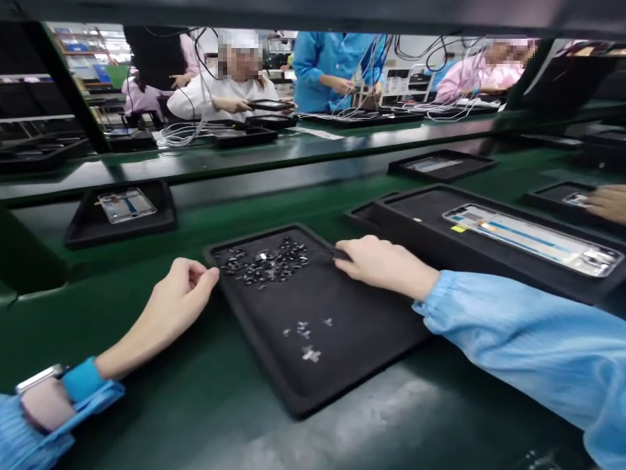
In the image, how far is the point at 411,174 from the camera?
0.620 m

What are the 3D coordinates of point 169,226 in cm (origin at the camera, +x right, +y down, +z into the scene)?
(-23.0, -1.7, 40.4)

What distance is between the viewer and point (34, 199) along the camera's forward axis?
1.450 ft

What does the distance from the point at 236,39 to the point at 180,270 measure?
1.166 m

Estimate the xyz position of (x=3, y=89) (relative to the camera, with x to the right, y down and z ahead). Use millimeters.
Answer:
(-1793, -1107, 1248)

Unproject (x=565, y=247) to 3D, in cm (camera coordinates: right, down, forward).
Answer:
(26.5, 1.5, 30.7)

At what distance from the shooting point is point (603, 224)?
44.2 centimetres

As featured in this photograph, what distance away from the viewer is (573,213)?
1.501ft

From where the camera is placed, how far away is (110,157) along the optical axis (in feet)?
2.224

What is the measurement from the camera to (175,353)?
0.251 metres

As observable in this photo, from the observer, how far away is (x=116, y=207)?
433 millimetres

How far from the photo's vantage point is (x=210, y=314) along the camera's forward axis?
0.285m

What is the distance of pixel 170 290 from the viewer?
24.1 centimetres
